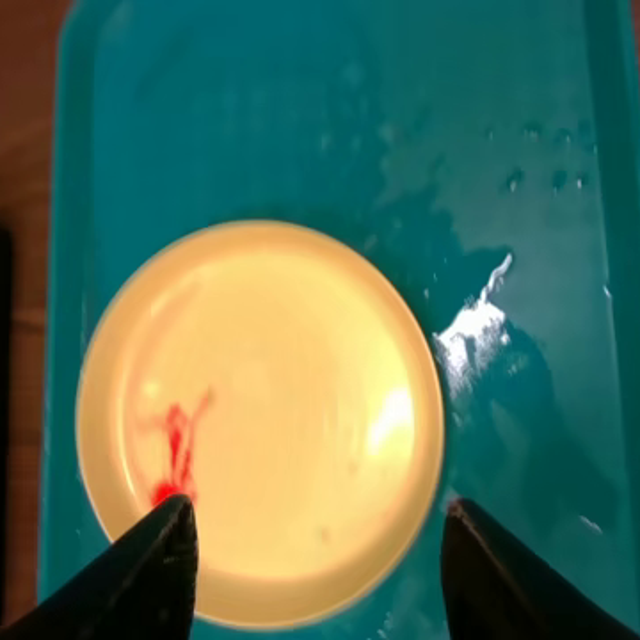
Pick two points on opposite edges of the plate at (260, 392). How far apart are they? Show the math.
Real span ≈ 19.0 cm
Edge pixels: (117, 296), (408, 546)
Span in the image = sqrt((408 - 117)^2 + (546 - 296)^2) = 384 px
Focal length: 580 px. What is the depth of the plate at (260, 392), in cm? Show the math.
Distance from the camera = focal length * real span / span in the image = 580 * 19.0 / 384 = 28.7 cm
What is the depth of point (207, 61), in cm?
32.6
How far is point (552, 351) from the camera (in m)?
0.251
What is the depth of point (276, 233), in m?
0.292
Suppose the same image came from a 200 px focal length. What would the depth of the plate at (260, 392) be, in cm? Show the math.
Distance from the camera = focal length * real span / span in the image = 200 * 19.0 / 384 = 9.9 cm
